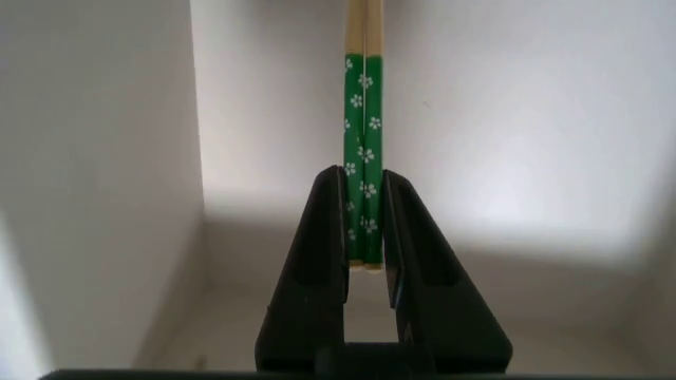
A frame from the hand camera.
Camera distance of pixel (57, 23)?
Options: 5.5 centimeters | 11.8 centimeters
11.8 centimeters
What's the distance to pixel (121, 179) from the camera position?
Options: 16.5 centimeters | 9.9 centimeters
16.5 centimeters
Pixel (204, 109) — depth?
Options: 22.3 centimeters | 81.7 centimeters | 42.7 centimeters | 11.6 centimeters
22.3 centimeters
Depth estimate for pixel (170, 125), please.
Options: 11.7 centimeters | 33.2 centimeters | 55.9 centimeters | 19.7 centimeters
19.7 centimeters
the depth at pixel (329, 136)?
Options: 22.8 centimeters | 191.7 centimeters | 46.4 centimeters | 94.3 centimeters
22.8 centimeters
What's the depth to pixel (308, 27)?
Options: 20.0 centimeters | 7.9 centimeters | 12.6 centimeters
20.0 centimeters
